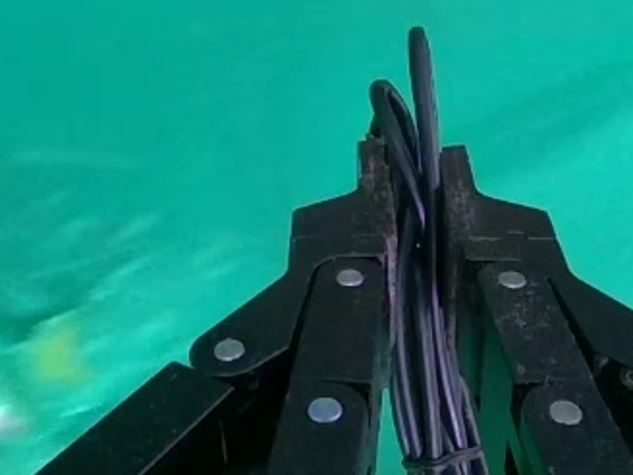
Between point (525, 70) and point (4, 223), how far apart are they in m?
0.204

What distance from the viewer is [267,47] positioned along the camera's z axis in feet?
0.977

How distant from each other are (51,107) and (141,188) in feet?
0.126

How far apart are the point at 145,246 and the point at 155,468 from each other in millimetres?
193

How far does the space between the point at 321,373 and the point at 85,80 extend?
0.206 m

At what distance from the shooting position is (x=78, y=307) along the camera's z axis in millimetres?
264

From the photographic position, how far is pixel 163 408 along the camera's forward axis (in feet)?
0.302

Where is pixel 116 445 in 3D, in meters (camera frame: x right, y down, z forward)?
(-0.020, 0.020, 0.087)

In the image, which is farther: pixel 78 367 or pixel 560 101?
pixel 560 101

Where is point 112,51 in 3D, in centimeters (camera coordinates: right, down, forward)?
(-6.8, -6.2, 27.9)

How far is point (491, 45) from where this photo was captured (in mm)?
330

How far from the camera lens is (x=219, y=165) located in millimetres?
286

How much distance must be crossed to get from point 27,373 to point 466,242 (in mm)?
173

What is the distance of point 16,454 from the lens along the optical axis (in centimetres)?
25.2

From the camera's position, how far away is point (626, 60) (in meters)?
0.353

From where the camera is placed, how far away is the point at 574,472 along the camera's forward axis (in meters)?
0.080

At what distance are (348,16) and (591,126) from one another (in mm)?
113

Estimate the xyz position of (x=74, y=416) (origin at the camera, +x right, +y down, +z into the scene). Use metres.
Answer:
(-0.072, 0.052, 0.259)

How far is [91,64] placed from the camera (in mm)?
276
